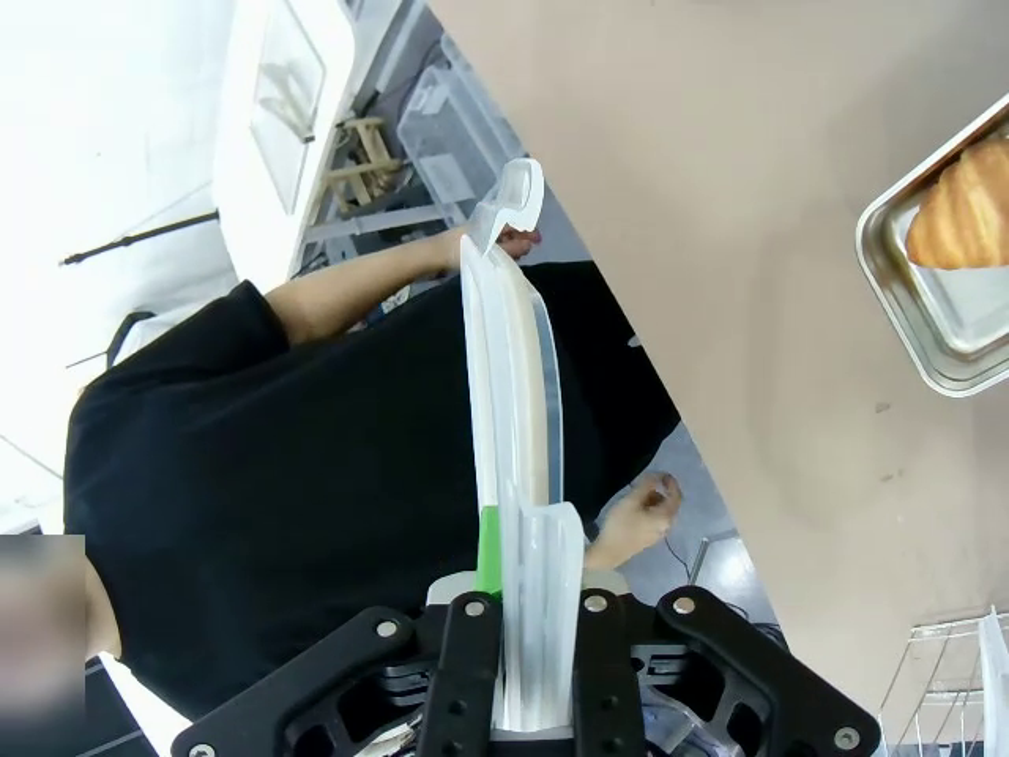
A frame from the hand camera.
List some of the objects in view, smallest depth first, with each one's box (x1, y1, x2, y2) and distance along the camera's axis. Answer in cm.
- croissant: [907, 139, 1009, 270]; 23.5 cm
- metal tray: [856, 95, 1009, 397]; 28.9 cm
- white table: [213, 0, 355, 290]; 131.9 cm

